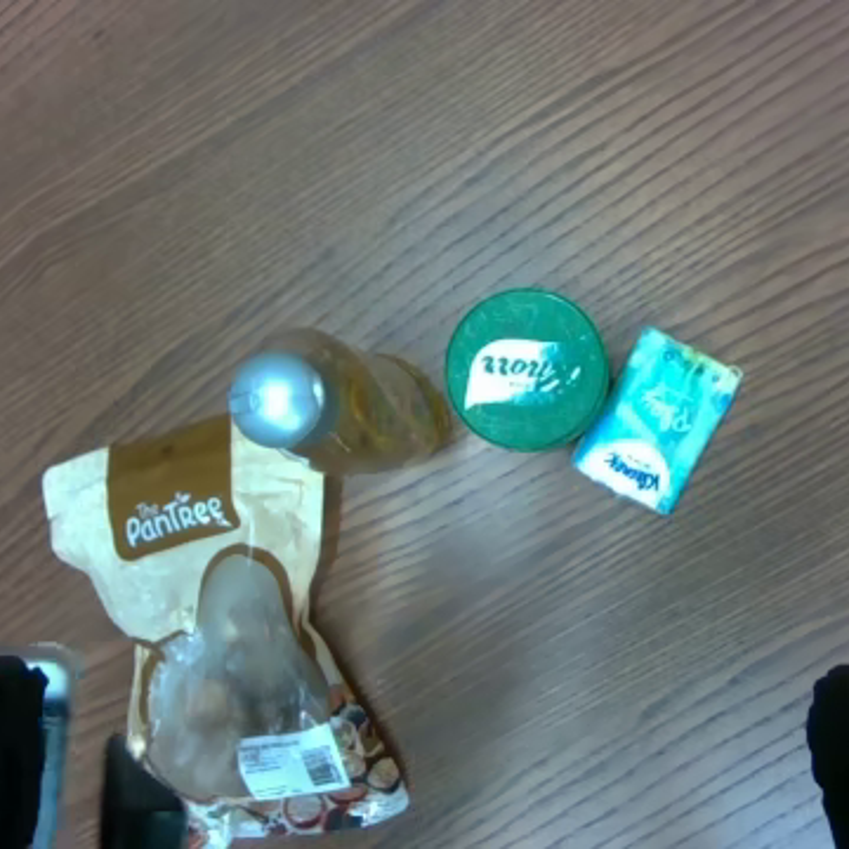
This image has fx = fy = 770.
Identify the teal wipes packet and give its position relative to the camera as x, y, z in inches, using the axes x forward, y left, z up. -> (13.8, -3.5, -0.5)
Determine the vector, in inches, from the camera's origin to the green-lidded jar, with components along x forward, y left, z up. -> (11.8, -1.3, 0.8)
